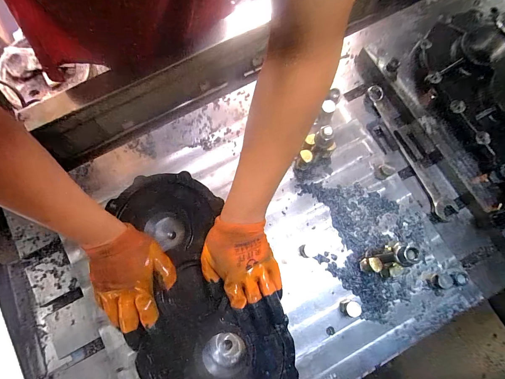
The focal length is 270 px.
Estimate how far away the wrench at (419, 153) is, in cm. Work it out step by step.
Edge pixels: (376, 84), (451, 219)
Physical size across the line of sight ≈ 30.7 cm
Size in the image = sqrt((451 - 376)^2 + (219 - 84)^2) = 154 px
Depth = focal length * physical size / size in the image = 270 * 30.7 / 154 = 53.8 cm
